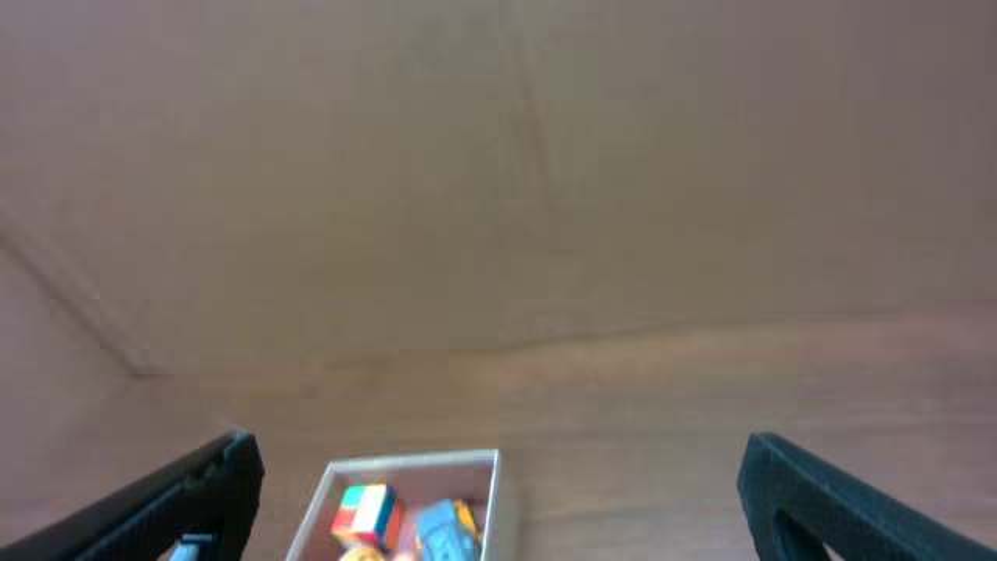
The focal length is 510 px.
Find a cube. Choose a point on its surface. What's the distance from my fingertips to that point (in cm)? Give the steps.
Where the fingertips would meet: at (493, 464), depth ≈ 9.5 cm
Cube: at (371, 511), depth ≈ 52.3 cm
Forward = object depth - fingertip depth = 52.3 - 9.5 = 42.8 cm
Right of the fingertips ≈ -12.7 cm
Down from the fingertips ≈ 20.8 cm
Distance = √(forward² + right² + down²) = √(42.8² + (-12.7)² + 20.8²) = 49.3 cm
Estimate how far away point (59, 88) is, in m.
0.652
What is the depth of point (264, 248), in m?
0.739
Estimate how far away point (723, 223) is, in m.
0.572
